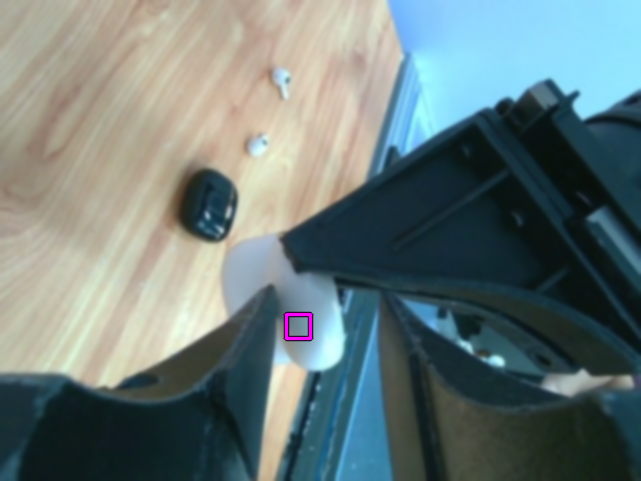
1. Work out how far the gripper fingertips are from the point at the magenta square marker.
Something like 0.015m.
